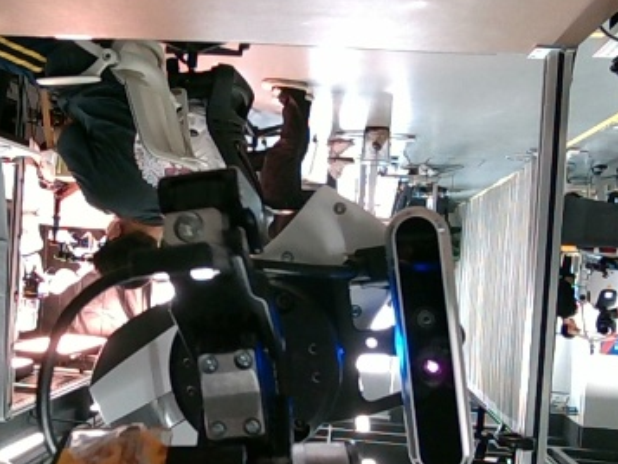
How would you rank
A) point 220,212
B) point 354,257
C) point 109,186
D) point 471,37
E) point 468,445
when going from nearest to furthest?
point 220,212 < point 468,445 < point 354,257 < point 471,37 < point 109,186

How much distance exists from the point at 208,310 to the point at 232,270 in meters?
0.019

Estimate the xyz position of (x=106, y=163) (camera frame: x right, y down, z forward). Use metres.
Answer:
(-0.692, -0.233, 2.255)

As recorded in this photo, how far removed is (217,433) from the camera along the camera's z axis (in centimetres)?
24.7

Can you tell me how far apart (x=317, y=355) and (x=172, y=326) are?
0.066 metres

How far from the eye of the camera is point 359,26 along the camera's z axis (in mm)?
1193

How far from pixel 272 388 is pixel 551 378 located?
107.5 centimetres

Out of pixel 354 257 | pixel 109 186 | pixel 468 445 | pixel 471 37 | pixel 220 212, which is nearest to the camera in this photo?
pixel 220 212

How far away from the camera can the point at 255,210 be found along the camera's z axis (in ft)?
0.880

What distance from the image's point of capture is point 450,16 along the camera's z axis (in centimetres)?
112.4

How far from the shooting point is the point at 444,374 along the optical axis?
26.0 cm

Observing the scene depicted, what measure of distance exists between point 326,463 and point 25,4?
1187 mm

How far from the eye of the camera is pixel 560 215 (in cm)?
124.3

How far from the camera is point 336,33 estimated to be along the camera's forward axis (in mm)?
1228

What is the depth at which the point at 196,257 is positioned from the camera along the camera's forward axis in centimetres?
22.0

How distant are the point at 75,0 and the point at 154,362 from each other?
0.982 m

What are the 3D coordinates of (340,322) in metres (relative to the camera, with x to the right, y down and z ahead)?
(0.013, 0.039, 0.291)

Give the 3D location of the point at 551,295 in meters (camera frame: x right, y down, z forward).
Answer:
(0.427, 0.113, 1.221)

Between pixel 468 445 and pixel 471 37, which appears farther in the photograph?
pixel 471 37

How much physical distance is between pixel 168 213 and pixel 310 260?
0.083 m

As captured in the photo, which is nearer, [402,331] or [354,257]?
[402,331]

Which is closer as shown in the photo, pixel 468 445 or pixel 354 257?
pixel 468 445

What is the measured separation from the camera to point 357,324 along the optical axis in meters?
0.290
